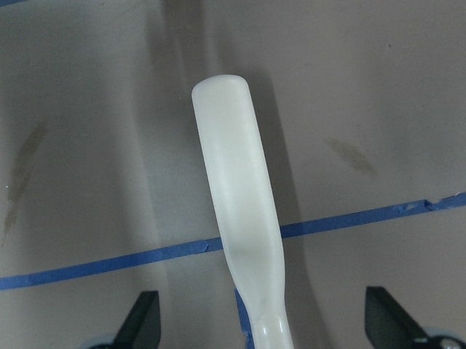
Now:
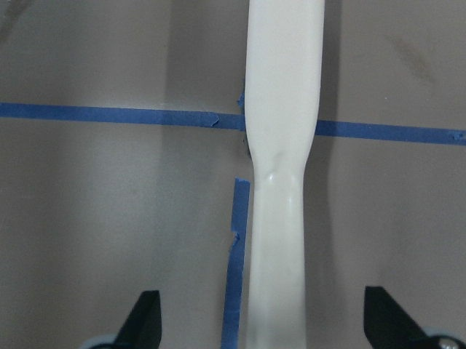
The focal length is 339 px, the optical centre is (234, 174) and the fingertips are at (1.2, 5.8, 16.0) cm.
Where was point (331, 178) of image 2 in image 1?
[309, 271]
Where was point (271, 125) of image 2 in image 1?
[251, 277]
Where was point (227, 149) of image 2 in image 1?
[221, 267]
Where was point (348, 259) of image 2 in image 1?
[339, 333]
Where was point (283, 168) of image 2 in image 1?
[269, 313]
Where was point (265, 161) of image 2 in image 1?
[254, 308]
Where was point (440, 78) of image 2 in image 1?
[377, 165]
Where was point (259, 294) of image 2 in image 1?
out of view
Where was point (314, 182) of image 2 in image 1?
[295, 277]
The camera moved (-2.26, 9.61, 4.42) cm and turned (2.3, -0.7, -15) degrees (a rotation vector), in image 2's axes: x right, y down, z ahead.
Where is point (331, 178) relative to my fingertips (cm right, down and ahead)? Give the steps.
Match in image 1: (309, 271)
Lens distortion: small
With the camera's turn undone = (309, 271) rotated by (-2.3, 0.7, 15) degrees = (284, 303)
Disparity in y = 303 − 178 = 125 px
Pixels from centre = 303 − 174 = 129 px
Depth = (focal length × move down − pixels from centre × move ahead) / disparity = (339 × 9.61 − 129 × 4.42) / 125 = (3257.79 − 570.18) / 125 = 2687.61 / 125 = 21.5 cm
Right of the camera = (x − centre x) × depth / focal length = (331 − 234) × 21.5 / 339 = 6.2 cm
Down from the camera = (y − centre y) × depth / focal length = (178 − 174) × 21.5 / 339 = 0.3 cm
Offset = (right, down, depth) − fingertips = (6.2, 0.3, 21.5) − (1.2, 5.8, 16.0) = (5.0, -5.5, 5.5) cm
Between the fingers? no
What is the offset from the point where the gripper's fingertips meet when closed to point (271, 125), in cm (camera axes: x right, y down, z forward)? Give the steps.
Match in image 1: (251, 277)
Lens distortion: small
With the camera's turn undone = (251, 277) rotated by (-2.3, 0.7, 15) degrees = (226, 293)
Disparity in y = 293 − 125 = 168 px
Pixels from centre = 293 − 174 = 119 px
Depth = (focal length × move down − pixels from centre × move ahead) / disparity = (339 × 9.61 − 119 × 4.42) / 168 = (3257.79 − 525.98) / 168 = 2731.81 / 168 = 16.3 cm
Right of the camera = (x − centre x) × depth / focal length = (271 − 234) × 16.3 / 339 = 1.8 cm
Down from the camera = (y − centre y) × depth / focal length = (125 − 174) × 16.3 / 339 = -2.4 cm
Offset = (right, down, depth) − fingertips = (1.8, -2.4, 16.3) − (1.2, 5.8, 16.0) = (0.6, -8.2, 0.3) cm
Between the fingers? no
